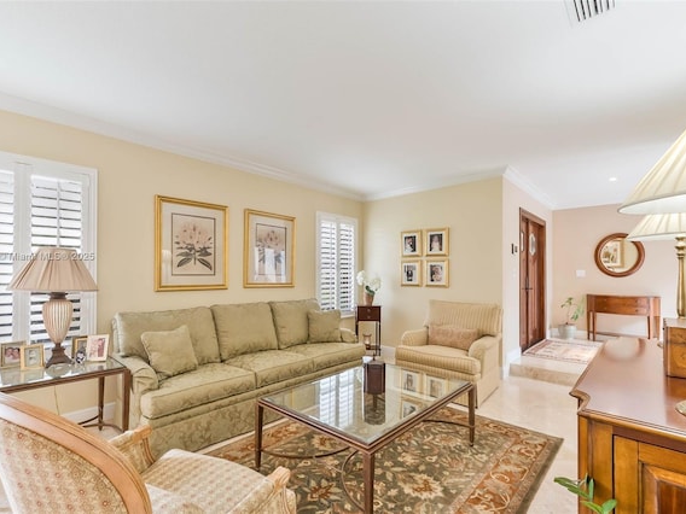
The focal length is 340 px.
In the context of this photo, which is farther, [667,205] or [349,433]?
[349,433]

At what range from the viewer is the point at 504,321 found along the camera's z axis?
418 cm

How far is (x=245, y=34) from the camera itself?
1.78 m

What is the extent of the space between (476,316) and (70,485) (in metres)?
3.81

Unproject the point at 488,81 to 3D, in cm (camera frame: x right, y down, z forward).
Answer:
(93, -114, 225)

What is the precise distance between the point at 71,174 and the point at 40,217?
1.37 ft

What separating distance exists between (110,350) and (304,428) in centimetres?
180

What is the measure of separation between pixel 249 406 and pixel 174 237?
1.78m

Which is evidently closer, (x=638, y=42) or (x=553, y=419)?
(x=638, y=42)

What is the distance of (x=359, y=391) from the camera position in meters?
2.47

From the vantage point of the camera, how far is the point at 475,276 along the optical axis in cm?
433

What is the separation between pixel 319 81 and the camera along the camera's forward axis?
222 cm

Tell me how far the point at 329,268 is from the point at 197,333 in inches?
89.2

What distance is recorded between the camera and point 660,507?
872 mm

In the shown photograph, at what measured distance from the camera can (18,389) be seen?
1902mm

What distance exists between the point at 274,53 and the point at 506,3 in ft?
3.90

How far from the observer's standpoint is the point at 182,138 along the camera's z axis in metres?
3.13

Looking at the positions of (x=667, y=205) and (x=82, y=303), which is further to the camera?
(x=82, y=303)

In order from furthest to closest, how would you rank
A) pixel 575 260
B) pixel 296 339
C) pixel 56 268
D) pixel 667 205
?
pixel 575 260
pixel 296 339
pixel 56 268
pixel 667 205

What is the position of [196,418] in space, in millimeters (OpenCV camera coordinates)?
(-1062, 1161, 2393)

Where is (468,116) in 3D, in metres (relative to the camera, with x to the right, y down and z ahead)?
(0.98, -1.12, 2.75)

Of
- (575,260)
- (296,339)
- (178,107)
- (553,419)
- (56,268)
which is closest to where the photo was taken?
(56,268)

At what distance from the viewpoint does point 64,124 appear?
8.64 feet
